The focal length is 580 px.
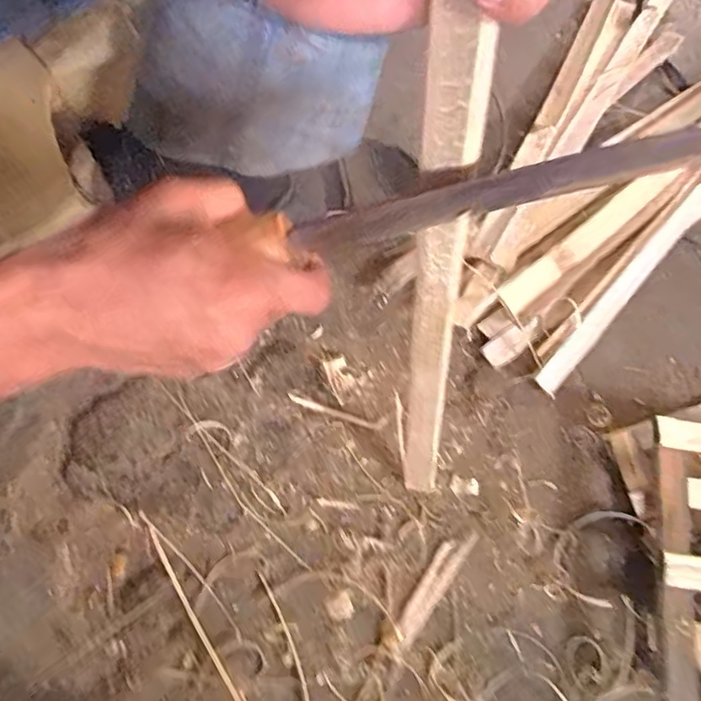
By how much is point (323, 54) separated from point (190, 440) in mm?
306

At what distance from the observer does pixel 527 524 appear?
470 mm

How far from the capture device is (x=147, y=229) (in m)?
0.239

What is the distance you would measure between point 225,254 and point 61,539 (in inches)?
13.26

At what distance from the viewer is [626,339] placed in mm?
526

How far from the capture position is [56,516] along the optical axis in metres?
0.462

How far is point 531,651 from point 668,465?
177 mm

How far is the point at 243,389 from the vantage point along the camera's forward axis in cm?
49.5

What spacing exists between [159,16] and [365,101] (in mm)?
146

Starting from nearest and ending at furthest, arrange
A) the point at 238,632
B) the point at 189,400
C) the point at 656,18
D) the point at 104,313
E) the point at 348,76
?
the point at 104,313 → the point at 348,76 → the point at 238,632 → the point at 189,400 → the point at 656,18

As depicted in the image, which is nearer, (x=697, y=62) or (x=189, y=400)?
(x=189, y=400)

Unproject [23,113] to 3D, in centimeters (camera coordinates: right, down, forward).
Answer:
(-22.4, -16.2, 39.7)

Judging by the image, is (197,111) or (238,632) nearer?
(197,111)

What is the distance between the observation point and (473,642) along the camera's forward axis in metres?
0.443

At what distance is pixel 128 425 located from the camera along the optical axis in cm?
48.3

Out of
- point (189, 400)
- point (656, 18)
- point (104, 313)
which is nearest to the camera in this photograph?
point (104, 313)

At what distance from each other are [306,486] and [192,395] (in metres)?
0.122

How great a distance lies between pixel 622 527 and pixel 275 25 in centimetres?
44.9

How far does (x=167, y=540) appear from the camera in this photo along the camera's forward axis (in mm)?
456

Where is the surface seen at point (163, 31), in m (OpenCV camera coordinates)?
(-0.122, -0.207, 0.376)

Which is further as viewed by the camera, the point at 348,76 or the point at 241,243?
the point at 348,76

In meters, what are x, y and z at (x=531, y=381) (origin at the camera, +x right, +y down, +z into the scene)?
(0.157, 0.027, 0.503)

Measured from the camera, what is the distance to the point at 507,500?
1.559ft
